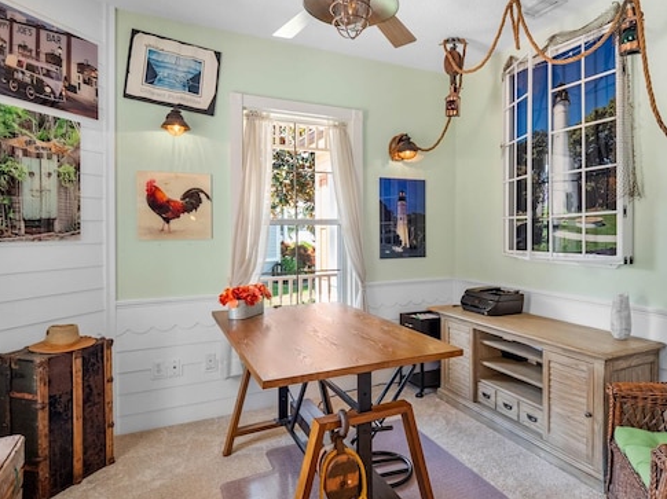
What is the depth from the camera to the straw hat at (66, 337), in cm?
254.9
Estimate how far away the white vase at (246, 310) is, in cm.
272.3
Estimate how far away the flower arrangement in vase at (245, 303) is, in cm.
272.7
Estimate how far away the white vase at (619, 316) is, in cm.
274.6
